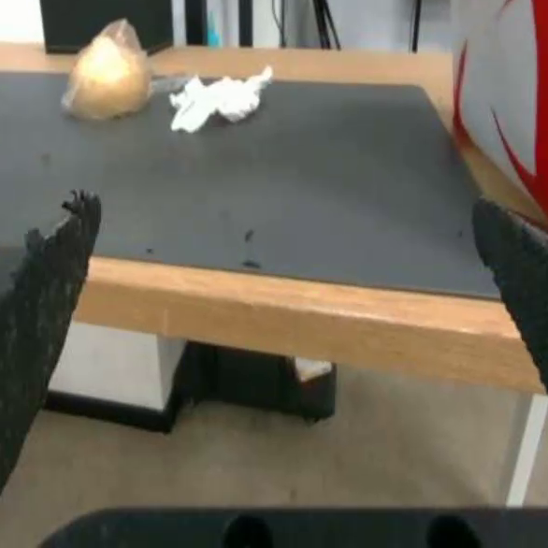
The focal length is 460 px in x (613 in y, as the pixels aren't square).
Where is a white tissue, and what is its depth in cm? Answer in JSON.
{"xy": [232, 97], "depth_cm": 45.6}
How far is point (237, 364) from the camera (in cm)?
129.3
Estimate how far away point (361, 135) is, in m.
0.424
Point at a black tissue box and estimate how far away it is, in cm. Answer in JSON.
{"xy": [76, 8], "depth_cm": 81.2}
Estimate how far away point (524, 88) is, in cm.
24.3
